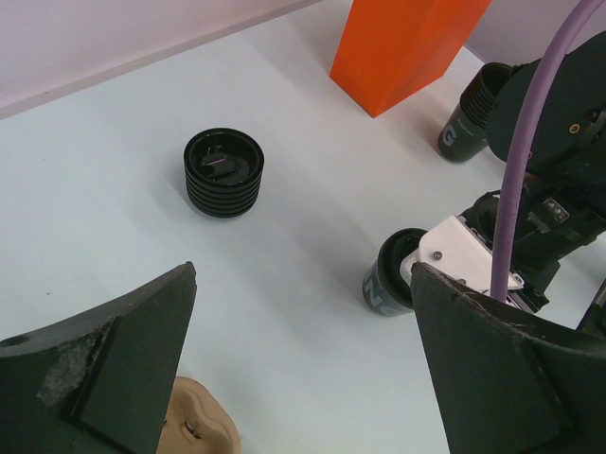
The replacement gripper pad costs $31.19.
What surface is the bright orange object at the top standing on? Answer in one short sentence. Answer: The orange object is standing on a white table.
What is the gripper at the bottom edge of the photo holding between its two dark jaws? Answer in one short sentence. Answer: It is not holding anything between its jaws.
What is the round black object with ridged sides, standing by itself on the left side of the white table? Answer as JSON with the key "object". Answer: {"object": "stack of black plastic lids or tubs"}
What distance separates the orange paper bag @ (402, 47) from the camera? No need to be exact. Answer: Approximately 0.50m
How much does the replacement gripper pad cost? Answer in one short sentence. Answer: The replacement gripper pad costs $31.19.
